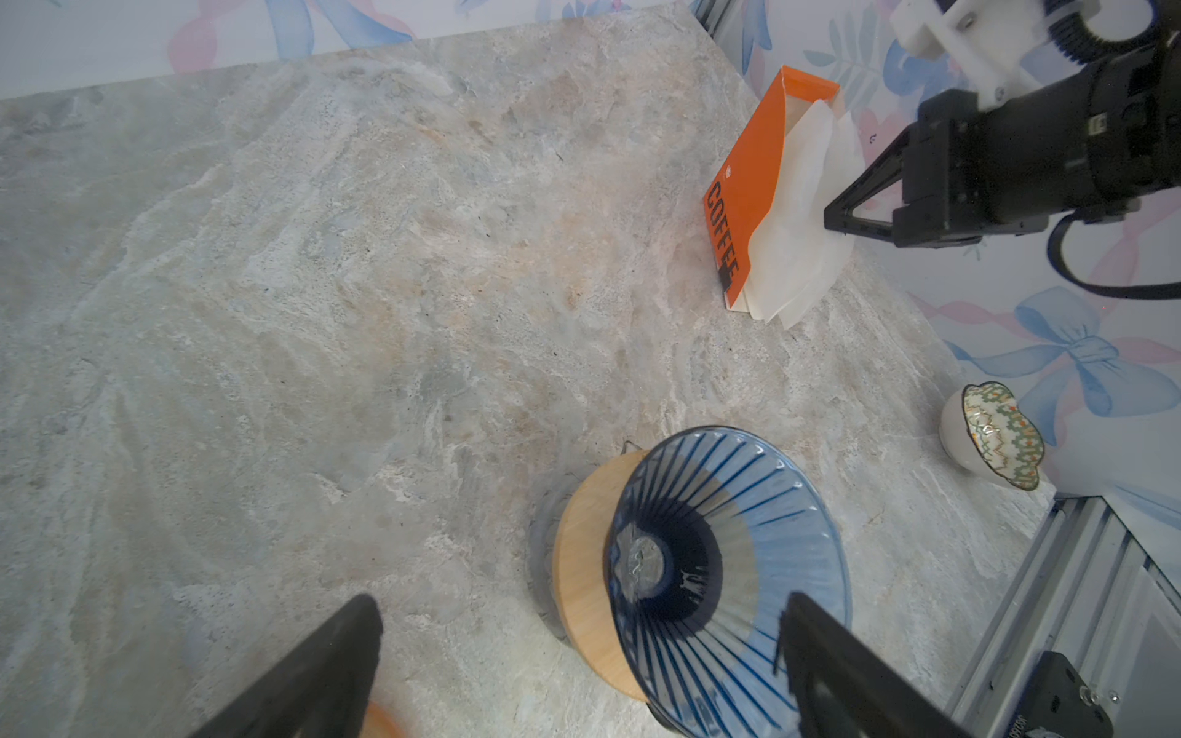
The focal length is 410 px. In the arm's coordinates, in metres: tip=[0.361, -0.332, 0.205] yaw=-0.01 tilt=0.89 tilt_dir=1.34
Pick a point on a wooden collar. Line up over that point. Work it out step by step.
Wooden collar: at (579, 575)
Spot straight below the gripper: (498, 582)
Gap right in the image ≈ 0.024 m
Gap up in the image ≈ 0.005 m
Image right, in the arm's axes = (cos(yaw), sin(yaw)) = (cos(-0.01), sin(-0.01)) = (1.000, -0.010)
Image up, in the arm's axes = (-sin(yaw), cos(yaw)) = (0.010, 1.000)
Move = gap right * image right + gap up * image up = 0.024 * (1.000, -0.010) + 0.005 * (0.010, 1.000) = (0.024, 0.005) m
New position = tip + move = (0.361, -0.332) + (0.024, 0.005) = (0.385, -0.327) m
Distance to move = sqrt(0.024^2 + 0.005^2) = 0.025 m
Lined up before moving (within 0.02 m)? 0.025 >= 0.02, so no
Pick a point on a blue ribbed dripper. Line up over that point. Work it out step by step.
Blue ribbed dripper: at (721, 575)
Spot straight below the gripper: (498, 582)
Gap right in the image ≈ 0.092 m
Gap up in the image ≈ 0.005 m
Image right, in the arm's axes = (cos(yaw), sin(yaw)) = (cos(-0.01), sin(-0.01)) = (1.000, -0.010)
Image up, in the arm's axes = (-sin(yaw), cos(yaw)) = (0.010, 1.000)
Move = gap right * image right + gap up * image up = 0.092 * (1.000, -0.010) + 0.005 * (0.010, 1.000) = (0.092, 0.004) m
New position = tip + move = (0.361, -0.332) + (0.092, 0.004) = (0.453, -0.328) m
Distance to move = sqrt(0.092^2 + 0.004^2) = 0.092 m
Lined up before moving (within 0.02 m)? 0.092 >= 0.02, so no
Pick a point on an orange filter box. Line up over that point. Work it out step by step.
Orange filter box: at (745, 191)
Spot straight below the gripper: (498, 582)
Gap right in the image ≈ 0.190 m
Gap up in the image ≈ 0.293 m
Image right, in the arm's axes = (cos(yaw), sin(yaw)) = (cos(-0.01), sin(-0.01)) = (1.000, -0.010)
Image up, in the arm's axes = (-sin(yaw), cos(yaw)) = (0.010, 1.000)
Move = gap right * image right + gap up * image up = 0.190 * (1.000, -0.010) + 0.293 * (0.010, 1.000) = (0.193, 0.291) m
New position = tip + move = (0.361, -0.332) + (0.193, 0.291) = (0.554, -0.041) m
Distance to move = sqrt(0.193^2 + 0.291^2) = 0.349 m
Lined up before moving (within 0.02 m)? 0.349 >= 0.02, so no
